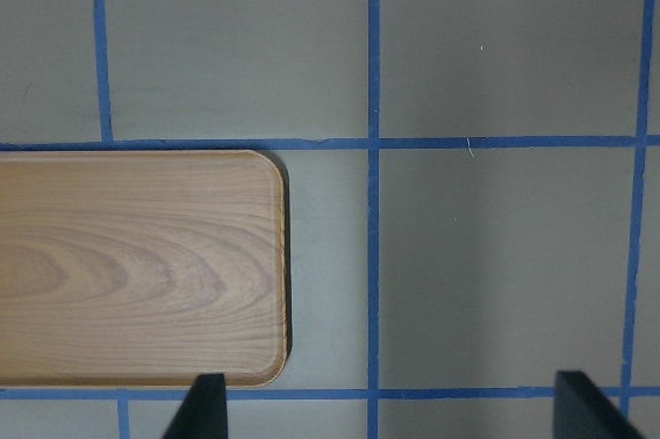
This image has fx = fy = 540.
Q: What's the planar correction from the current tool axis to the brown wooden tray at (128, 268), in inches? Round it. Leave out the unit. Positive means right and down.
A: (-9, 2)
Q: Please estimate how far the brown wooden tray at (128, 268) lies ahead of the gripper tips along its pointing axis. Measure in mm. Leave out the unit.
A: 337
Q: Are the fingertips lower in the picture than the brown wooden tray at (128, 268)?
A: yes
